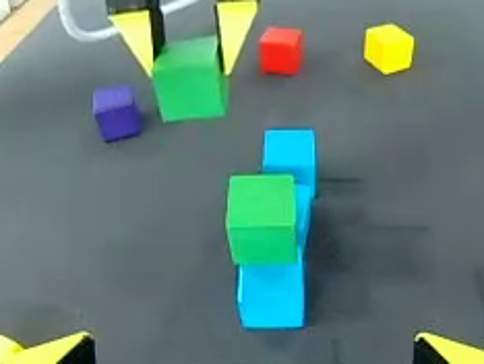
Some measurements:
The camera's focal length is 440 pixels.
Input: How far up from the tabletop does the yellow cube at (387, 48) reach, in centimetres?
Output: 2.9cm.
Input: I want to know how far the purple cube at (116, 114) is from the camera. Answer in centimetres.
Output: 30.3cm.
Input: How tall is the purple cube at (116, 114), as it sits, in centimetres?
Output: 2.9cm.
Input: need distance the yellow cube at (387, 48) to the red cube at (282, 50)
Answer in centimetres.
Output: 8.8cm.
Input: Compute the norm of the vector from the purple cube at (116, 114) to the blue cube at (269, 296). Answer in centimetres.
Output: 18.6cm.
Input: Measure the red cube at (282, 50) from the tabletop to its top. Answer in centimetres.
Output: 2.9cm.
